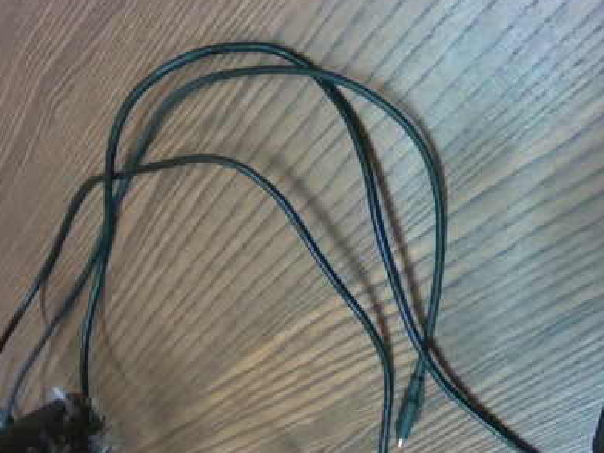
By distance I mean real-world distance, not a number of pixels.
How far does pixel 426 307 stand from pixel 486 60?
120mm

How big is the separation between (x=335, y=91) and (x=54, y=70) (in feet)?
0.635

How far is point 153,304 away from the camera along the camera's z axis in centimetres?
34.4

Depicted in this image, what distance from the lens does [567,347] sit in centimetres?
21.8

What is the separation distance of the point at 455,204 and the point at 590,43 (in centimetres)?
8.5

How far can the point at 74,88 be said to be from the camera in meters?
0.326

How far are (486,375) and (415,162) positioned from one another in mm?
112

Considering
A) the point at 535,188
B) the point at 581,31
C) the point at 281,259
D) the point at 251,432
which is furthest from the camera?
the point at 251,432

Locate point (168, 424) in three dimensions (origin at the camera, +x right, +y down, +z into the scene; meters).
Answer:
(-0.096, 0.144, 0.370)

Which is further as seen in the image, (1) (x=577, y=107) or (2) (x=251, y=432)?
(2) (x=251, y=432)

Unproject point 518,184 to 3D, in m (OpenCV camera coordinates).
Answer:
(0.095, -0.019, 0.211)

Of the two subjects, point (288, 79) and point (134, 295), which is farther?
point (134, 295)

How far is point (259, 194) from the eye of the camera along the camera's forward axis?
279mm

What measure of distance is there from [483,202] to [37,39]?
28.8cm

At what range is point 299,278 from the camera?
281 millimetres

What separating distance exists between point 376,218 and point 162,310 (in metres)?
0.171

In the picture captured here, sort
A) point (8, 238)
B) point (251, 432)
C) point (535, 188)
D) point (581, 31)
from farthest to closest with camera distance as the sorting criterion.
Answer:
point (8, 238), point (251, 432), point (535, 188), point (581, 31)

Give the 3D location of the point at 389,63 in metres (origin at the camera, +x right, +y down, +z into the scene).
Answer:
(0.040, -0.074, 0.227)

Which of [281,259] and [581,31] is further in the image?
[281,259]

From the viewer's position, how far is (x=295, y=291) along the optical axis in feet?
0.935

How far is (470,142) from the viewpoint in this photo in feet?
0.712

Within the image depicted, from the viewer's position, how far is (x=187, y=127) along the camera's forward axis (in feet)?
0.956

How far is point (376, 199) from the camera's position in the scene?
0.244 meters
